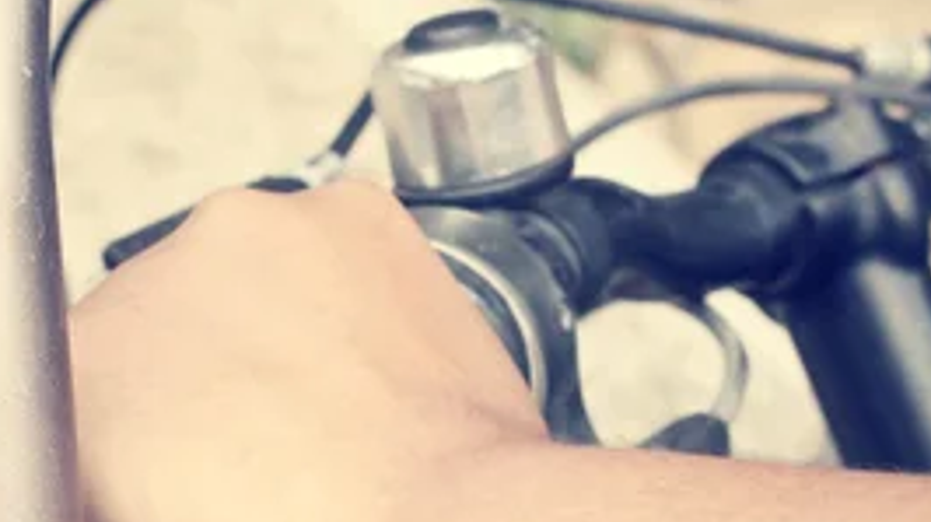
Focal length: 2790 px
**Question:** The bicycle bell less wide than 6cm? Return JSON.
**Answer:** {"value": true}

**Question:** What distance is the bicycle bell from the camera at, in centimeters? Return JSON.
**Answer:** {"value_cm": 49}

